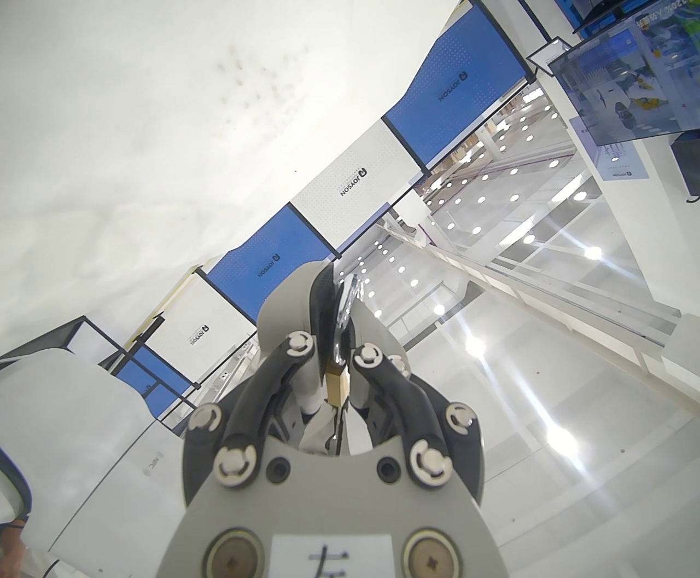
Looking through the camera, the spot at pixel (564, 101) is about 2.4 m away.
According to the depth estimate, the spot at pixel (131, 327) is 3.4 m from the camera.
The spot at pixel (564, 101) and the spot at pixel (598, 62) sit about 1.2 m from each other.
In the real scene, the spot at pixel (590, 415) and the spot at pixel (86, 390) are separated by 8.4 m, point to point.
